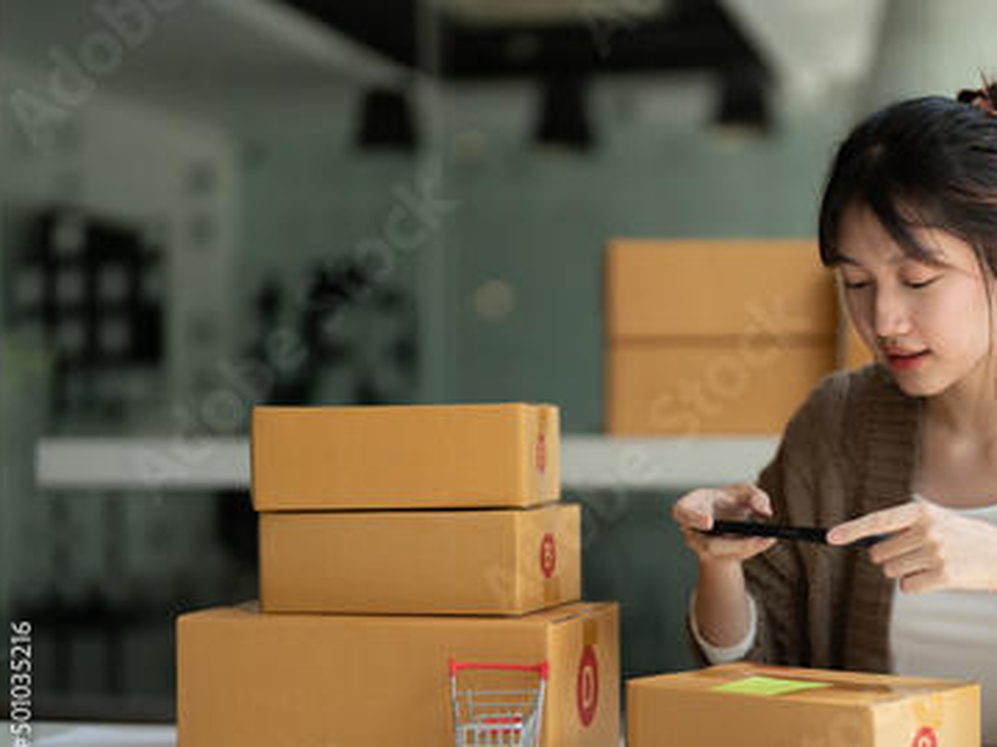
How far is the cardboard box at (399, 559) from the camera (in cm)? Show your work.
Opposite edges: (259, 569), (582, 557)
Physical size ≈ 28.9 cm
Apparent size = √((582 − 259)² + (569 − 557)²) = 323 px
Focal length ≈ 1410 px
Distance = focal length × physical size ÷ apparent size = 1410 × 28.9 ÷ 323 = 126.2 cm
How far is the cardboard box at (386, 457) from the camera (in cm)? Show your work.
Opposite edges: (251, 461), (560, 457)
Physical size ≈ 27.7 cm
Apparent size = √((560 − 251)² + (461 − 457)²) = 309 px
Distance = focal length × physical size ÷ apparent size = 1410 × 27.7 ÷ 309 = 126.4 cm
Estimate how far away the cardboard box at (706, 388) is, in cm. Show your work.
Opposite edges: (606, 369), (834, 369)
Physical size ≈ 39.2 cm
Apparent size = 834 − 606 = 228 px
Distance = focal length × physical size ÷ apparent size = 1410 × 39.2 ÷ 228 = 242.4 cm
